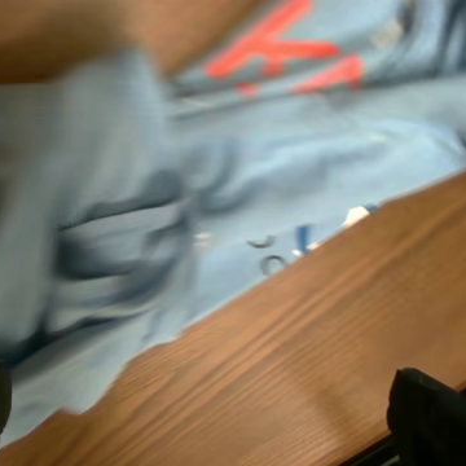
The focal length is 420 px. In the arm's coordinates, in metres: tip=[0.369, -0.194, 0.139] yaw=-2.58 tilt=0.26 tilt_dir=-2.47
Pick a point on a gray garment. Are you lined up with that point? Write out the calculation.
Gray garment: pixel (64, 247)
Going straight down, the gripper lands at: (138, 210)
Error right in the image ≈ -0.034 m
Error up in the image ≈ -0.013 m
Image right, in the arm's axes = (cos(yaw), sin(yaw)) = (cos(-2.58), sin(-2.58)) = (-0.846, -0.533)
Image up, in the arm's axes = (-sin(yaw), cos(yaw)) = (0.533, -0.846)
Move = error right * image right + error up * image up = -0.034 * (-0.846, -0.533) + (-0.013) * (0.533, -0.846) = (0.022, 0.029) m
Target = tip + move = (0.369, -0.194) + (0.022, 0.029) = (0.391, -0.165) m
Distance to move = sqrt(0.022^2 + 0.029^2) = 0.036 m
Lined up (within 0.02 m)? 0.036 >= 0.02, so no
